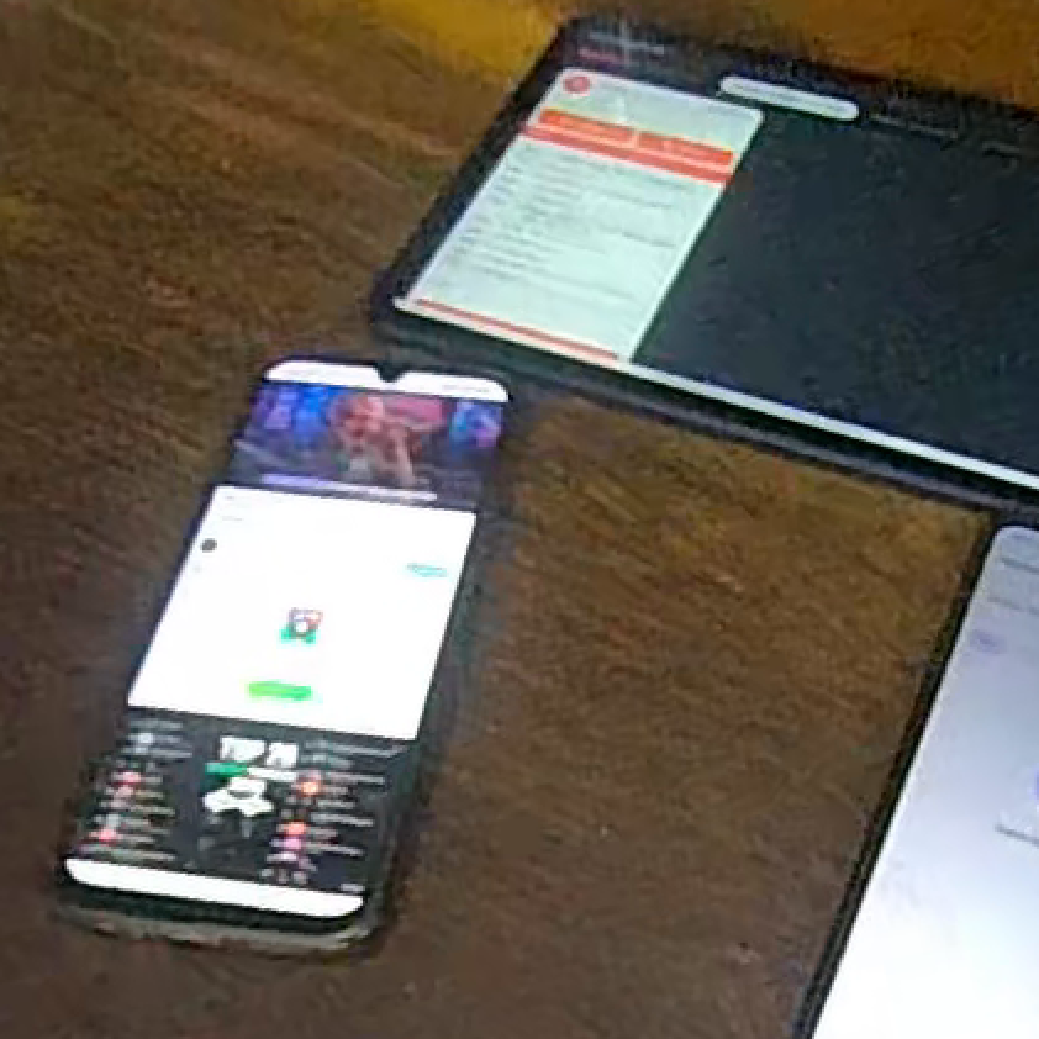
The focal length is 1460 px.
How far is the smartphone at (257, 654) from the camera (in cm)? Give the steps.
Edges: (381, 365), (205, 943)
Actual span across the view: about 15.4 cm
Apparent span = sqrt((381 - 205)^2 + (943 - 365)^2) = 604 px
Distance from the camera = focal length * actual span / apparent span = 1460 * 15.4 / 604 = 37.2 cm
